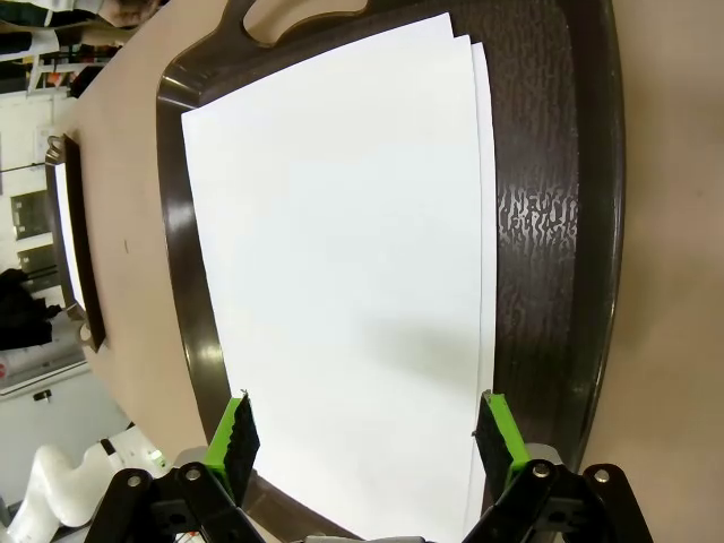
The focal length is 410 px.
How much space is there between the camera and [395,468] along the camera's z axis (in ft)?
0.70

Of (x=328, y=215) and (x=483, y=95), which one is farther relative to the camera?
(x=328, y=215)

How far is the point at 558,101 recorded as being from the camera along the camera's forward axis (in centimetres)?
11.9

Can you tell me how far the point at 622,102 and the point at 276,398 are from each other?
26.6 centimetres

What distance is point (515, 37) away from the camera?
121 mm

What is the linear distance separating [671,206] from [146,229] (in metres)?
0.42

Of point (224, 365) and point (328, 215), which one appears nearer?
point (328, 215)

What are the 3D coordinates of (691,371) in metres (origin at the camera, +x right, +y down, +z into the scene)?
(0.117, 0.032, 0.110)

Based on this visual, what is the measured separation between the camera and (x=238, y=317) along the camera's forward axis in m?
0.28

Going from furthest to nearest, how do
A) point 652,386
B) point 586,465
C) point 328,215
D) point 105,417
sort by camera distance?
point 105,417 → point 328,215 → point 586,465 → point 652,386

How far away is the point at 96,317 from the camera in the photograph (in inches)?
23.52

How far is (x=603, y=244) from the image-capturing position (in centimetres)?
11.9

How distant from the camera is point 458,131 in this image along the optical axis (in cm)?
14.7

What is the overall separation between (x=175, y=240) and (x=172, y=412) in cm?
29.1

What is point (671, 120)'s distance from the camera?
97 millimetres

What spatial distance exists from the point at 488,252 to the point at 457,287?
21 millimetres

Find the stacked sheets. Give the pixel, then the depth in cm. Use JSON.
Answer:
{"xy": [339, 248], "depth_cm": 20.2}

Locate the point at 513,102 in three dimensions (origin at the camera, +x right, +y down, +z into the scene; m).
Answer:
(0.053, -0.065, 0.130)
